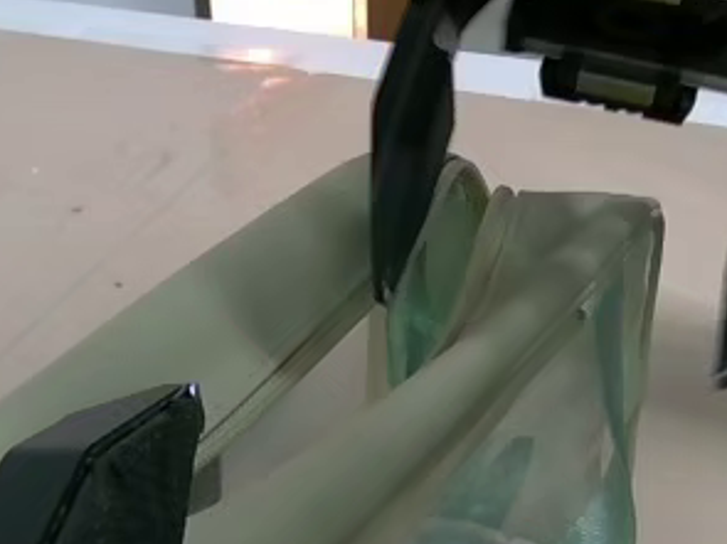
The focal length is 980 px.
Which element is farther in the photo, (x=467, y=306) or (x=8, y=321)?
(x=8, y=321)

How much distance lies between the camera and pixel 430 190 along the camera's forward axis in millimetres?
228

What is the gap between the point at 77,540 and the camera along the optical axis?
7.1 centimetres

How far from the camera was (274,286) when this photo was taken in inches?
8.63

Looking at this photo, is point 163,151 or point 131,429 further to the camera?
point 163,151

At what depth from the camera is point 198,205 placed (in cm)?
56.7

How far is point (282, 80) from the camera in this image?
738 millimetres

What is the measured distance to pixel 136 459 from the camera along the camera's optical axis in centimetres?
8.4

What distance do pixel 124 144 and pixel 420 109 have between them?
0.446m

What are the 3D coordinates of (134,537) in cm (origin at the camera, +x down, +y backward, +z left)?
(2.3, -8.2, 1.9)

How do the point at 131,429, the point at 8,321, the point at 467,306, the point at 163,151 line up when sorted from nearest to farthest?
the point at 131,429, the point at 467,306, the point at 8,321, the point at 163,151

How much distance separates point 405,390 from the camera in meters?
0.193

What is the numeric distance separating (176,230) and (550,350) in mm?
360

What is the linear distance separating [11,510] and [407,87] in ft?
0.538

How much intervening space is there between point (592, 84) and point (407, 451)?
10.7 cm

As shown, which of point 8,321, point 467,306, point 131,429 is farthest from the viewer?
point 8,321

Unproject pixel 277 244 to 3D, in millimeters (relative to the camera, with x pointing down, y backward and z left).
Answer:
(-6, -224, 19)

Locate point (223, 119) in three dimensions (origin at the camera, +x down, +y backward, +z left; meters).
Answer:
(-0.102, -0.673, 0.092)

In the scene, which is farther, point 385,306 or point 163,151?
point 163,151

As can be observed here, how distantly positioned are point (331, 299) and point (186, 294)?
0.105 feet

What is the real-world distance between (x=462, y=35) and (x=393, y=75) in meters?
0.021

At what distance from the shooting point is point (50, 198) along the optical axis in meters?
0.573

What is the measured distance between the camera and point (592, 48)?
22.8 cm
